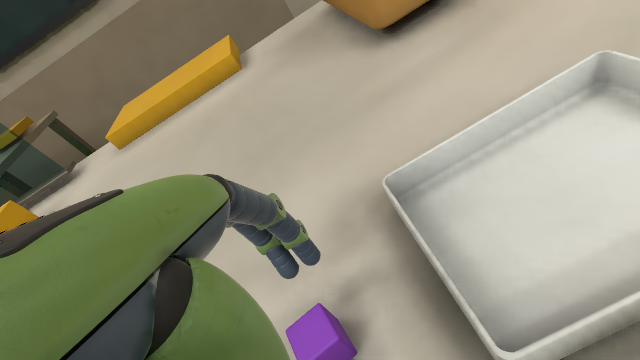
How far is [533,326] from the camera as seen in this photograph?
16.7 centimetres

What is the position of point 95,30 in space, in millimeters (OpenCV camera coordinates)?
(-1880, -1252, 2775)

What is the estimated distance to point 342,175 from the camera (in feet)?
1.053

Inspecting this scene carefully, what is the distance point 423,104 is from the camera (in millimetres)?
334

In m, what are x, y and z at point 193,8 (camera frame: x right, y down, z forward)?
(-1.088, -1.474, 2.849)

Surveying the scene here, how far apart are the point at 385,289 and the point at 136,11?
10.948 feet

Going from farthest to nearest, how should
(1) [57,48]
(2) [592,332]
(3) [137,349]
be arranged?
(1) [57,48] > (2) [592,332] > (3) [137,349]

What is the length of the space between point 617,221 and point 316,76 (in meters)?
0.409

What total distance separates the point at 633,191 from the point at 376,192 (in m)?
0.161

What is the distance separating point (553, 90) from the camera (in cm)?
23.8

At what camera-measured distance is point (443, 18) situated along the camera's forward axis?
435mm

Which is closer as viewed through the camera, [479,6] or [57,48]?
[479,6]

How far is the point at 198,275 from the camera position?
7.7 cm

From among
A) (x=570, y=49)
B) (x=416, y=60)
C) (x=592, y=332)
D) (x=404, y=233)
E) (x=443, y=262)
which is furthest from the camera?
(x=416, y=60)

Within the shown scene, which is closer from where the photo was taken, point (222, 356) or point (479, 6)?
point (222, 356)

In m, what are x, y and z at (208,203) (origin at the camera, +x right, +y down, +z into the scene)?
(-0.034, 0.007, 0.103)

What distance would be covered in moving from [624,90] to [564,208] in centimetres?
10.7

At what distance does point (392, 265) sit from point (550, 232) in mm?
96

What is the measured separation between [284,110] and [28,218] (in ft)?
1.858

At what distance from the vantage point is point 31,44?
105.37 inches

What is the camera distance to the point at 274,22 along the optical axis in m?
3.064

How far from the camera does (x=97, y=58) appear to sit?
2.889 m

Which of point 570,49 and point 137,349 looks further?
point 570,49
